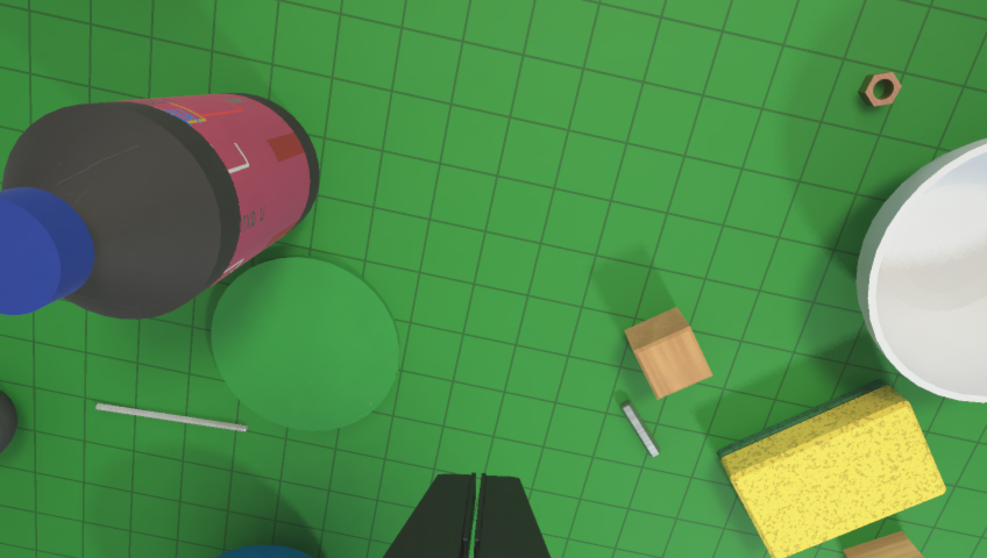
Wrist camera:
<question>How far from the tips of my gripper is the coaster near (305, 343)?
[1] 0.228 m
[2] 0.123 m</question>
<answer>1</answer>
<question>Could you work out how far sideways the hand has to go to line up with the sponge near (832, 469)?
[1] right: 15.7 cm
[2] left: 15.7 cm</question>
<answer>1</answer>
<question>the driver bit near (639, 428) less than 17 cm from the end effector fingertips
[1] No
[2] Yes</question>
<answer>1</answer>
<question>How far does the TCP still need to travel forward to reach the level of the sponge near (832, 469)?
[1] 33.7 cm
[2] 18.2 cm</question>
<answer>2</answer>
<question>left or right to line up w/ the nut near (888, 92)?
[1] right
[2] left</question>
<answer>1</answer>
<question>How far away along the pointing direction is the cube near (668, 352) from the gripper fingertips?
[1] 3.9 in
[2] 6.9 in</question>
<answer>2</answer>
